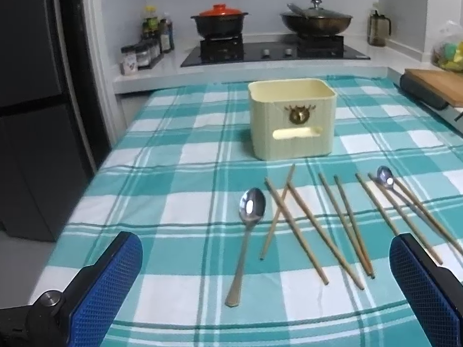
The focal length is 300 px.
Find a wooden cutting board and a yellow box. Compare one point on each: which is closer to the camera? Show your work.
Wooden cutting board: at (457, 89), depth ≈ 73.1 cm
Yellow box: at (291, 113), depth ≈ 53.5 cm
Comparison: 53.5 < 73.1
Closer: yellow box
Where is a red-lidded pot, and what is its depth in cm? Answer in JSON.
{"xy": [222, 20], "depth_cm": 112.4}
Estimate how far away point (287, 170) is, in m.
0.551
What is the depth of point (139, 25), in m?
1.243
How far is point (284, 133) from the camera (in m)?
0.556
